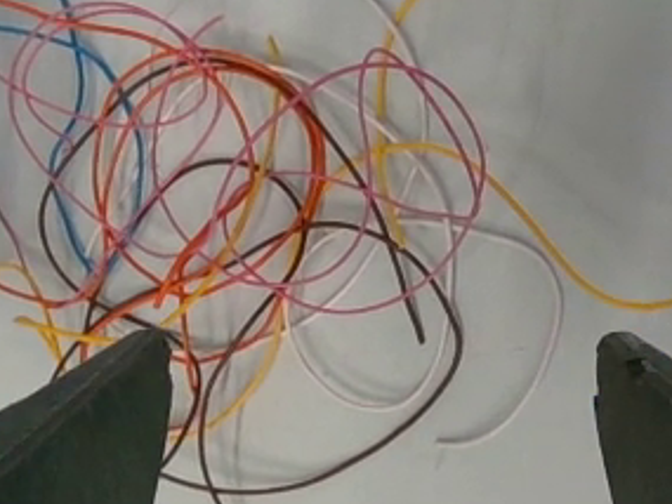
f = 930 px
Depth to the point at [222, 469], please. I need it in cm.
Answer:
roughly 34.0 centimetres
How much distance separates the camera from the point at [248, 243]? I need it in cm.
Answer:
roughly 31.9 centimetres
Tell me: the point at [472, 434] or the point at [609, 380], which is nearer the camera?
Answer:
the point at [609, 380]
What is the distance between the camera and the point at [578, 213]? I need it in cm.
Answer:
roughly 26.7 centimetres
